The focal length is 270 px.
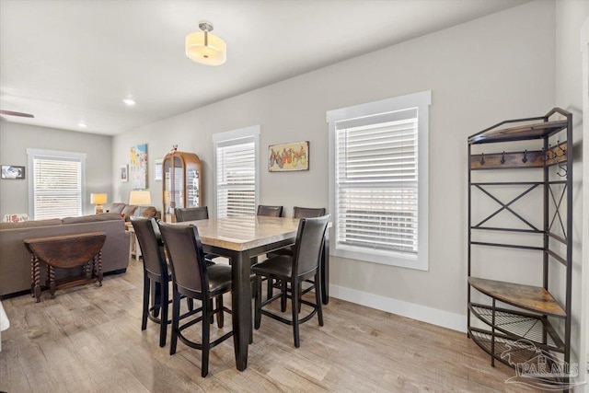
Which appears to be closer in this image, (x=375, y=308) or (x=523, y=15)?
(x=523, y=15)

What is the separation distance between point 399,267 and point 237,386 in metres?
1.81

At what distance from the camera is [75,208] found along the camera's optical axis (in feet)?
21.7

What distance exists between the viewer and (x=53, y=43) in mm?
2623

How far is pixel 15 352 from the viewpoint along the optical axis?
204 centimetres

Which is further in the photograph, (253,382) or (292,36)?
(292,36)

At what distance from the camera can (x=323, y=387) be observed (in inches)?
66.2

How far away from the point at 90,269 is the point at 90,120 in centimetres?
354

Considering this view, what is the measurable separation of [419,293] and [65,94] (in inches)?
216

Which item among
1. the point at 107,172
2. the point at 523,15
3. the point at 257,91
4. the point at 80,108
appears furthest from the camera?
the point at 107,172

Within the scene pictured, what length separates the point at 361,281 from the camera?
9.66 ft

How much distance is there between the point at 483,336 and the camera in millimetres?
2223

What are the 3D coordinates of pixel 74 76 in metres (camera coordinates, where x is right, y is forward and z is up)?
(-2.81, 3.40, 1.53)

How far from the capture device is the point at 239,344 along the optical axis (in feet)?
5.93

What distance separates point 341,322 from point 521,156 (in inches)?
80.2

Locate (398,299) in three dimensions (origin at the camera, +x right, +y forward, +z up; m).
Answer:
(1.05, 2.71, -1.05)

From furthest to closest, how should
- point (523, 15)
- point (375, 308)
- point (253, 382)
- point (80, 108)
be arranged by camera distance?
1. point (80, 108)
2. point (375, 308)
3. point (523, 15)
4. point (253, 382)

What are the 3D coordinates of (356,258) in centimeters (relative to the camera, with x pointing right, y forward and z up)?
(69, 297, -69)

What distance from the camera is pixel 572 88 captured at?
1.68m

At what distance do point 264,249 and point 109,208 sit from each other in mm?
6723

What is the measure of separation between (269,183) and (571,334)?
314 cm

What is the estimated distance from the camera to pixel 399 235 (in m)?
2.73

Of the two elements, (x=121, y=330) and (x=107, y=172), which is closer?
(x=121, y=330)
